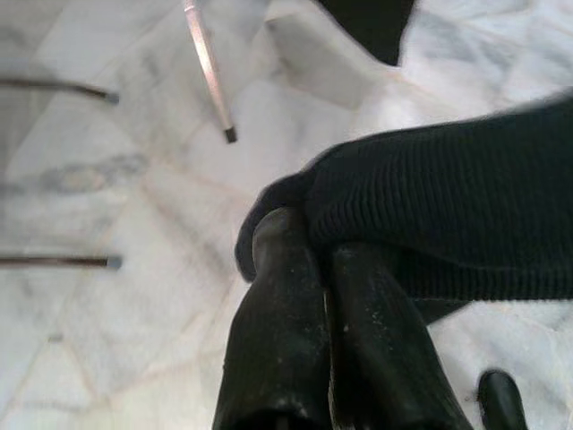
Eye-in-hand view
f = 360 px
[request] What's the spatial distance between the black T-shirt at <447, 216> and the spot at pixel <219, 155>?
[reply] 0.799 m
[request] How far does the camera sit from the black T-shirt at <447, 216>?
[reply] 0.067 m
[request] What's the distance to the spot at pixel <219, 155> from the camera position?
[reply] 0.830 m
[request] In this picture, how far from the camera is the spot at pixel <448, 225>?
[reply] 0.067 m
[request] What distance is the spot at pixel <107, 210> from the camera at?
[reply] 0.811 m
